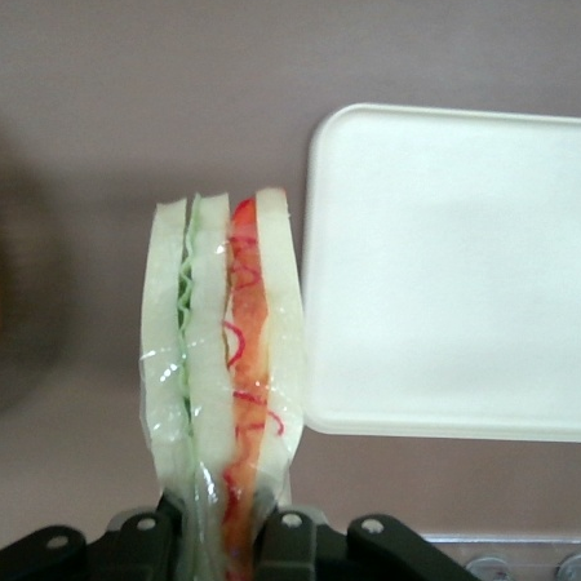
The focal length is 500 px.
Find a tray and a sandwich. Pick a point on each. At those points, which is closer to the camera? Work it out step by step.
Tray: at (506, 271), depth ≈ 39.7 cm
Sandwich: at (218, 375), depth ≈ 14.6 cm
Depths: 14.6 < 39.7
Closer to the camera: sandwich
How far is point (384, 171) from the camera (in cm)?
37.0
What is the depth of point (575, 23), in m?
0.34
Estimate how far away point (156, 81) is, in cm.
35.1
